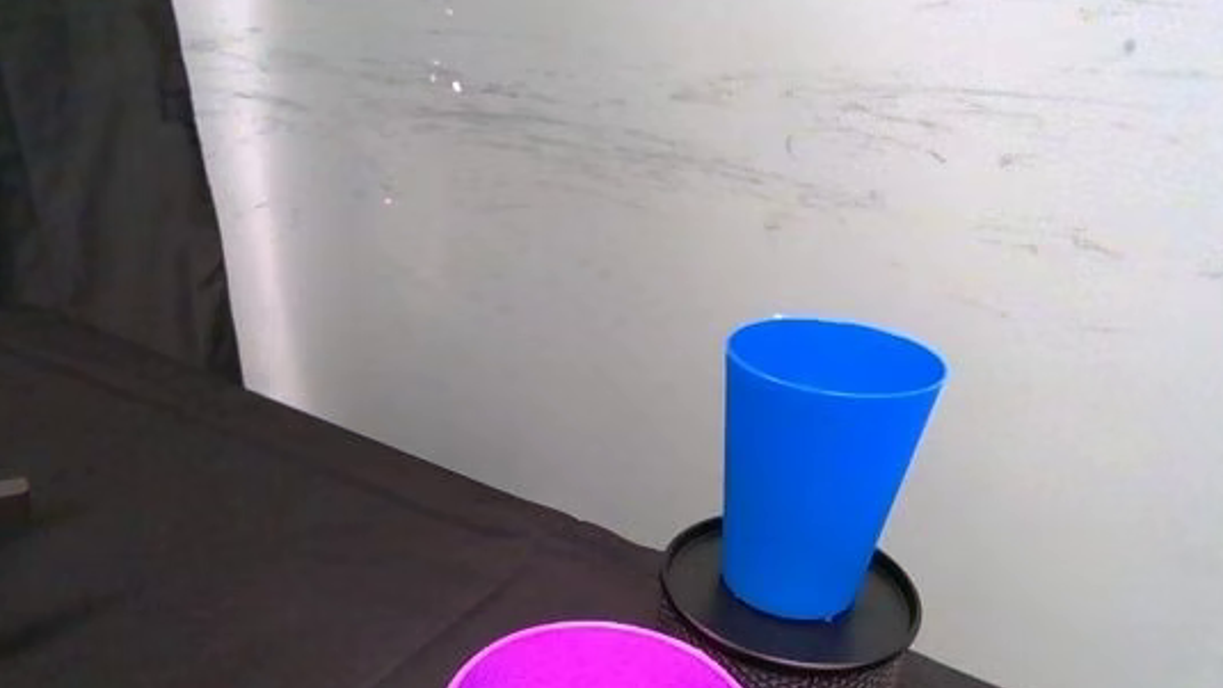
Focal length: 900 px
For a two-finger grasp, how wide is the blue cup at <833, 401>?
approx. 5.1 centimetres
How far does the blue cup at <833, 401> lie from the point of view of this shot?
approx. 23.9 centimetres
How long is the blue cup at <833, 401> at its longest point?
approx. 9.5 centimetres
